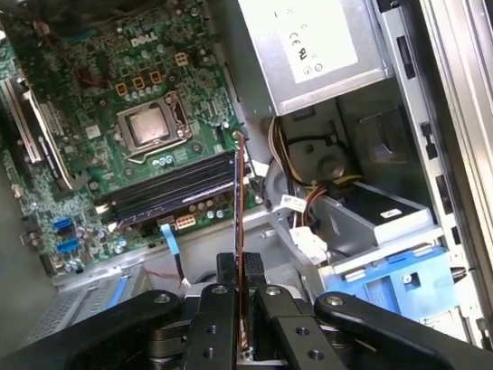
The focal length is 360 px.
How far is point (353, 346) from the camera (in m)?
0.098
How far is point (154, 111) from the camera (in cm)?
36.2
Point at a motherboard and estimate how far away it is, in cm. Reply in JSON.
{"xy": [111, 120], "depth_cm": 36.7}
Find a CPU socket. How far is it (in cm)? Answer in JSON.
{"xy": [153, 126], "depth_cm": 36.3}
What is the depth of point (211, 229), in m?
0.392
